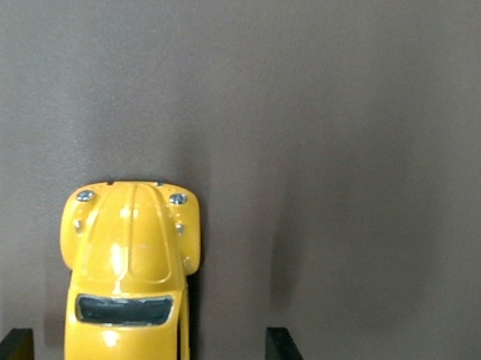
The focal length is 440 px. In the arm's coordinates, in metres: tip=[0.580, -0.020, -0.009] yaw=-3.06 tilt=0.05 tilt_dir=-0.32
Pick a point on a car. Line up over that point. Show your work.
Car: at (130, 294)
Spot straight below the gripper: (149, 339)
Error right in the image ≈ -0.002 m
Error up in the image ≈ 0.028 m
Image right, in the arm's axes = (cos(yaw), sin(yaw)) = (cos(-3.06), sin(-3.06)) = (-0.997, -0.082)
Image up, in the arm's axes = (-sin(yaw), cos(yaw)) = (0.082, -0.997)
Move = error right · image right + error up · image up = -0.002 · (-0.997, -0.082) + 0.028 · (0.082, -0.997) = (0.004, -0.028) m
Target = tip + move = (0.580, -0.020) + (0.004, -0.028) = (0.584, -0.048) m
Length of the move = √(0.004² + (-0.028)²) = 0.028 m
Already lined up (within 0.02 m)? 0.028 ≥ 0.02, so no
